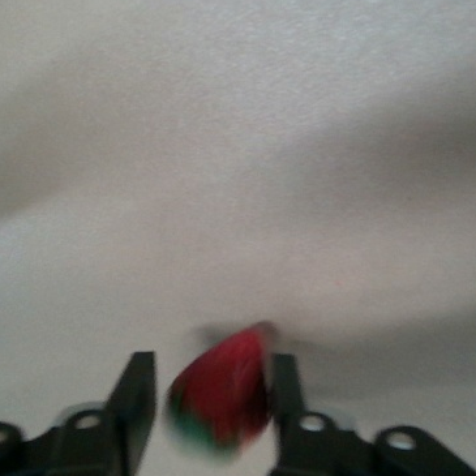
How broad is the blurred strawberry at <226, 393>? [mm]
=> 34
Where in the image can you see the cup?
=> not found
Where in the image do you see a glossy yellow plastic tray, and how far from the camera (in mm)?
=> not visible
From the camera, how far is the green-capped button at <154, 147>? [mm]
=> no green-capped button in view
